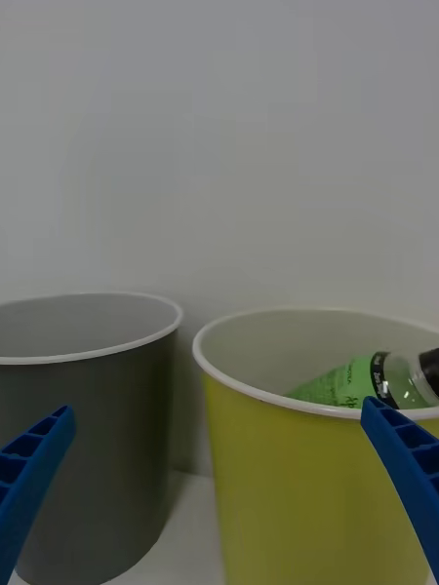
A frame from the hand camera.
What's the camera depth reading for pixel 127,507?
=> 0.326 m.
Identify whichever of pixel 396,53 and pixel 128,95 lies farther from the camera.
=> Pixel 128,95.
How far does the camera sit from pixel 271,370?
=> 0.375 m.
